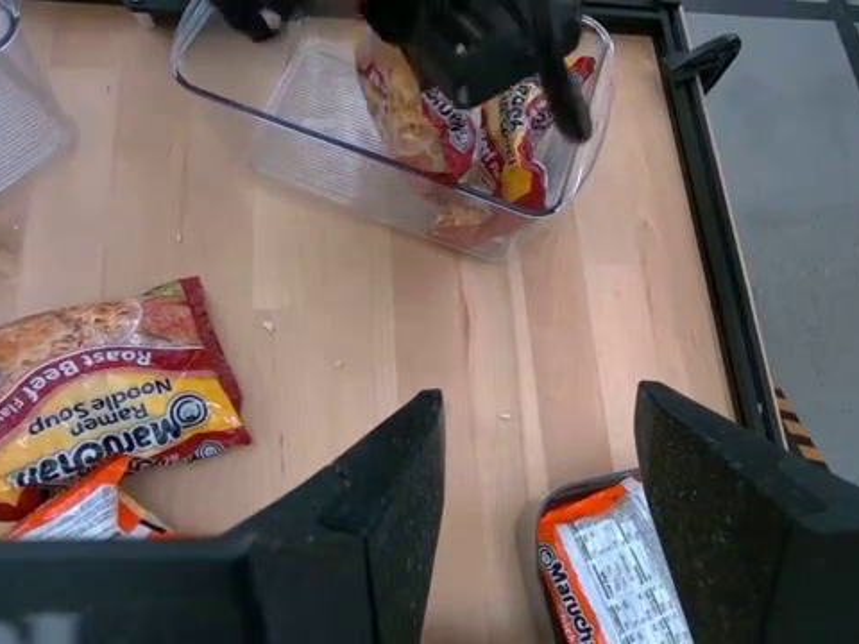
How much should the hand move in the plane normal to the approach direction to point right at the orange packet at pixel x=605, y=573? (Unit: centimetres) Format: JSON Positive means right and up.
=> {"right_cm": 5.5, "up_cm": -17.1}
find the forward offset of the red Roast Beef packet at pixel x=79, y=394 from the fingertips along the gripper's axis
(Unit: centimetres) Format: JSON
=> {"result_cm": 17.2}
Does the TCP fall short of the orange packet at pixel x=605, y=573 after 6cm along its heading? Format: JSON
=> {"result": true}
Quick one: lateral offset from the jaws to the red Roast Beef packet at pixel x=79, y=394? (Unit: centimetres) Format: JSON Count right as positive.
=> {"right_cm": -21.8}
